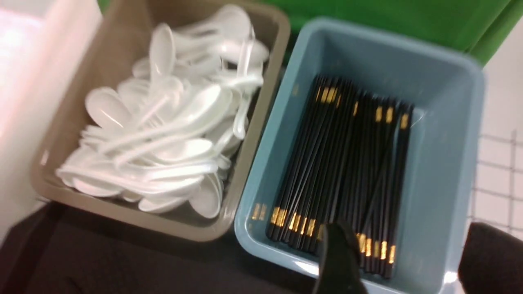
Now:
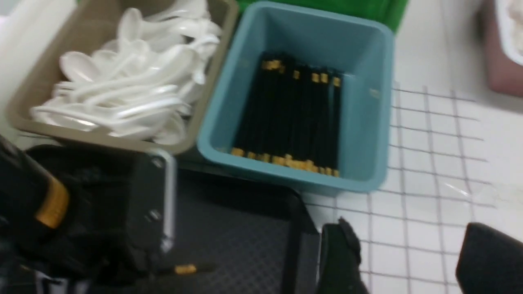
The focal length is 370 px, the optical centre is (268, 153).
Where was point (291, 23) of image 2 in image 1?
[355, 49]
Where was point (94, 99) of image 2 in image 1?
[124, 156]
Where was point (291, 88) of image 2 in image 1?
[348, 128]
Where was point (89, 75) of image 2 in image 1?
[118, 118]
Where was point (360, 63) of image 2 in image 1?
[436, 100]
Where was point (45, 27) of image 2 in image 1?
[70, 54]
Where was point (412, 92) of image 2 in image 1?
[497, 137]
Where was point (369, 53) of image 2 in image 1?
[451, 92]
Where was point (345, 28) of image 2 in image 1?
[423, 62]
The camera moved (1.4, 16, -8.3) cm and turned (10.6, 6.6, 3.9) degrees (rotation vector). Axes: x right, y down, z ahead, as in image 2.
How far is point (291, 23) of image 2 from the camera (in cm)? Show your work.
Match in image 1: (355, 49)
Lens distortion: small
Corrected for the turn = (355, 49) rotated by (-10.6, -6.6, -3.9) degrees = (304, 117)
Disparity in y = 117 - 23 = 94 px
Pixels from centre = 117 - 153 = -36 px
Depth = (focal length · move down - pixels from centre · move ahead) / disparity = (370 · 16 - (-36) · (-8.3)) / 94 = (5920 - 298.8) / 94 = 5621.2 / 94 = 59.8 cm
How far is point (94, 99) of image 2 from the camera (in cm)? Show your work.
Match in image 1: (124, 156)
Lens distortion: small
Corrected for the turn = (124, 156) rotated by (-10.6, -6.6, -3.9) degrees = (71, 240)
Disparity in y = 240 - 99 = 141 px
Pixels from centre = 240 - 153 = 87 px
Depth = (focal length · move down - pixels from centre · move ahead) / disparity = (370 · 16 - 87 · (-8.3)) / 141 = (5920 - (-722.1)) / 141 = 6642.1 / 141 = 47.1 cm
